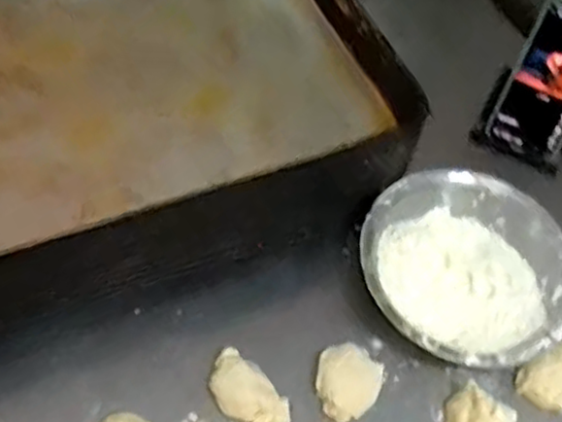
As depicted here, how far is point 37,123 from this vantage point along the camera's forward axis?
687mm

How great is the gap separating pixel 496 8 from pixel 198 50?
1.417 ft

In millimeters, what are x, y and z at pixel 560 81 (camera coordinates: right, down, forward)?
(287, -133, 743)

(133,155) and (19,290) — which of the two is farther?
(133,155)

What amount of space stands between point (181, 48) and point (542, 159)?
0.409 metres

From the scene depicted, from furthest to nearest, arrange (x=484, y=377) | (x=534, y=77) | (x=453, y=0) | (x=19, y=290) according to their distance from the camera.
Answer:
(x=453, y=0), (x=534, y=77), (x=484, y=377), (x=19, y=290)

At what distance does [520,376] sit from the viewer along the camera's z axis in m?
0.646

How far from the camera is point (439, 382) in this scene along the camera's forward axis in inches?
25.47

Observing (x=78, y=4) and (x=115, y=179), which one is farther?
(x=78, y=4)

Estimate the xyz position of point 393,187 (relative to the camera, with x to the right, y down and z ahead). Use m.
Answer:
(0.109, -0.023, 0.699)

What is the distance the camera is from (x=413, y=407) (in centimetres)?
63.4

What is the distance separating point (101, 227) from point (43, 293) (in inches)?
3.30

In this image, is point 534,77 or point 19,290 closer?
point 19,290

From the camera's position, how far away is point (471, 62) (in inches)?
38.90

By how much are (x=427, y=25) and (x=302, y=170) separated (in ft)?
1.527

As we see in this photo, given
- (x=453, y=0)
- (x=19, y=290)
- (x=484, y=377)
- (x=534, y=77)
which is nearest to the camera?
(x=19, y=290)

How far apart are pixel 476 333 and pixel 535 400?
0.073 metres

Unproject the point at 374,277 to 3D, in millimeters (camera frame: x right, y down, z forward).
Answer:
(83, 59, 644)

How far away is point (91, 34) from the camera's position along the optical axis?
0.774 m

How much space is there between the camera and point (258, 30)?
776 millimetres

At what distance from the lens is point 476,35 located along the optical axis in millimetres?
974

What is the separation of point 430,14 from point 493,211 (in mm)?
370

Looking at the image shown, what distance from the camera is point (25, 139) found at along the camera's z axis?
0.670 m
